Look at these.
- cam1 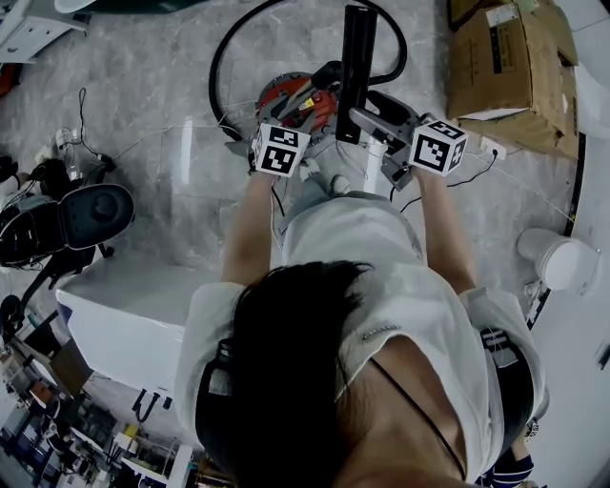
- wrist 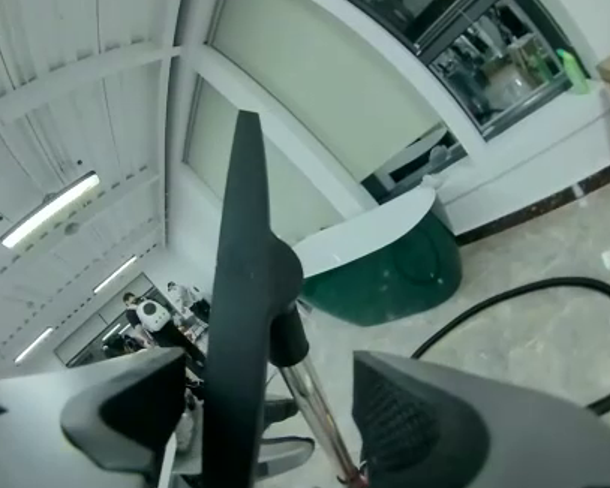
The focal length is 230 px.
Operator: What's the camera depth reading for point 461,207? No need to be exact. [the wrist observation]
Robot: I'd estimate 127 cm.
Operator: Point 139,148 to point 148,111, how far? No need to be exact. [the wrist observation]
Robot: Around 59 cm, point to point.
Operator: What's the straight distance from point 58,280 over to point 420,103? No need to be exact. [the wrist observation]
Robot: 522 cm
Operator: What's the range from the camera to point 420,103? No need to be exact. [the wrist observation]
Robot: Approximately 116 cm.
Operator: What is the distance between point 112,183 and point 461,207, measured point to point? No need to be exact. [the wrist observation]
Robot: My estimate is 368 cm.
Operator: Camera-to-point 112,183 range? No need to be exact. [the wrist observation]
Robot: Looks like 229 cm.
